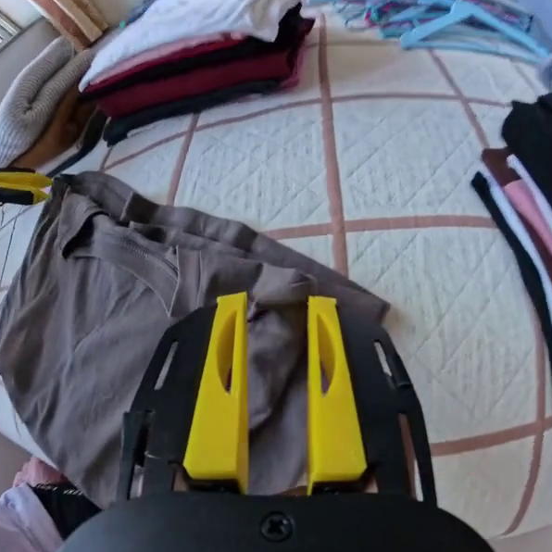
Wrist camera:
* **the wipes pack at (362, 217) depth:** No wipes pack in this image
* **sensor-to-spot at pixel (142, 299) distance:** 24.8 centimeters
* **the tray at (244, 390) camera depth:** Not found
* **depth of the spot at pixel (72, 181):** 38.6 centimeters
